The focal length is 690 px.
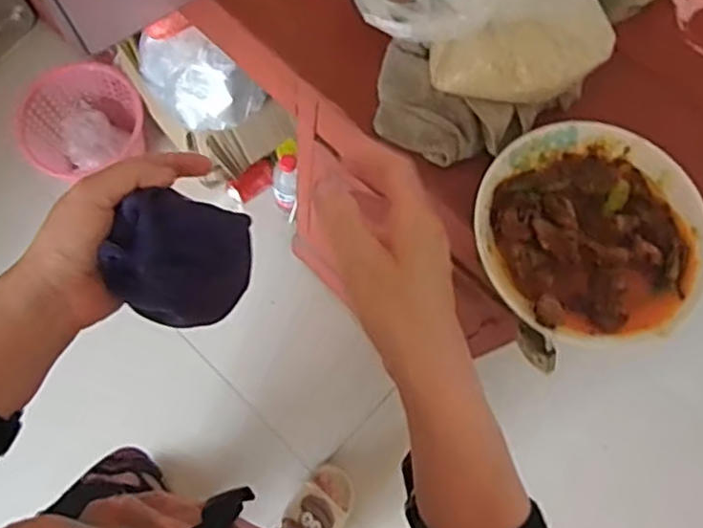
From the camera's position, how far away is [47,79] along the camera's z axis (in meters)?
1.286

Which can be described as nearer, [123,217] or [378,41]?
[123,217]

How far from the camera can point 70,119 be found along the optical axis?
1.392m

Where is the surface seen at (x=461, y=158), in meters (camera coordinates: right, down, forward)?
(0.101, -0.100, 0.643)

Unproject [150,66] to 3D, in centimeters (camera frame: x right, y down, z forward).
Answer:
(-35.3, -34.7, 115.3)

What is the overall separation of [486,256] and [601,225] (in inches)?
4.13

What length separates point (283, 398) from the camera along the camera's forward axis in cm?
144.9

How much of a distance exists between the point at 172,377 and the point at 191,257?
107.1 cm

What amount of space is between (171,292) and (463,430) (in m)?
0.183

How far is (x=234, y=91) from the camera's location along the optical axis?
1.101m

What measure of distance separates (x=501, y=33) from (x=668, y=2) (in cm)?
25.4

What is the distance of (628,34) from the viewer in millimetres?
712

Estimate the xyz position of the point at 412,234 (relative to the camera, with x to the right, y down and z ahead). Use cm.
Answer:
(3.2, -1.7, 38.2)

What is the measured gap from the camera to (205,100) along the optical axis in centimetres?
109.1

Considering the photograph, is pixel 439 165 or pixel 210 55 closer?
pixel 439 165

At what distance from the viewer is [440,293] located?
0.371 metres

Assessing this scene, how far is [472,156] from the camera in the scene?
64.6cm

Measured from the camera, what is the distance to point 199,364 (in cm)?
142.8

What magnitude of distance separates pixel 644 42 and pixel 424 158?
10.72 inches

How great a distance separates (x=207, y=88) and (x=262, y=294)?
50.0 cm

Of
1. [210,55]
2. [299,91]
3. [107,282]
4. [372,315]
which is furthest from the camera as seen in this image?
[210,55]

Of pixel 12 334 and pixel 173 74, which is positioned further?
pixel 173 74

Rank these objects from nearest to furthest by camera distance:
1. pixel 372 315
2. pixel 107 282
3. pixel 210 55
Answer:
pixel 372 315
pixel 107 282
pixel 210 55
